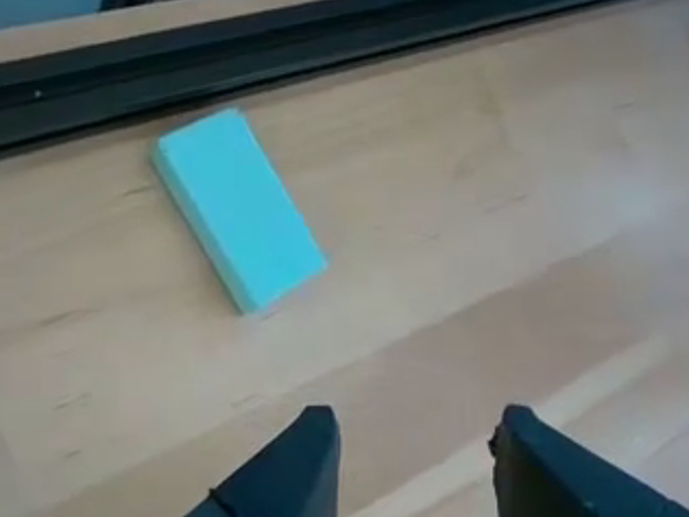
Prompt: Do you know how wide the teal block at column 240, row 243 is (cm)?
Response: 3.3 cm

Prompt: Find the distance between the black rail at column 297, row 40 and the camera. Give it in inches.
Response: 9.4 in

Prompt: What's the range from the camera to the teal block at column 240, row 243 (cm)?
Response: 22.4 cm

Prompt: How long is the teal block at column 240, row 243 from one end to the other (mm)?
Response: 61 mm

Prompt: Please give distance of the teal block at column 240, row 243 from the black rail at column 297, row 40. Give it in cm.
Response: 7.4 cm

